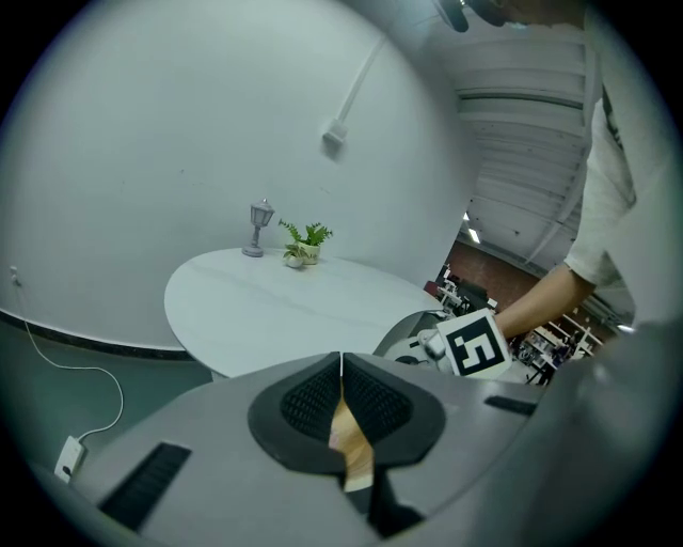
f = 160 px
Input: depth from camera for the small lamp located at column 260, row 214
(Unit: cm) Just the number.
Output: 46.7
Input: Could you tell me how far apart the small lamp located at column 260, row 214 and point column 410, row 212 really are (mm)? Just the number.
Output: 1053
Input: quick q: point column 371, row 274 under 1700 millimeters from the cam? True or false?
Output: True.
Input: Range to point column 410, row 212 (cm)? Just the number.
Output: 112.2
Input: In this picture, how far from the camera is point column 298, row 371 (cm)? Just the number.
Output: 8.0
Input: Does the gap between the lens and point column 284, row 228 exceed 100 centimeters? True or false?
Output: False.
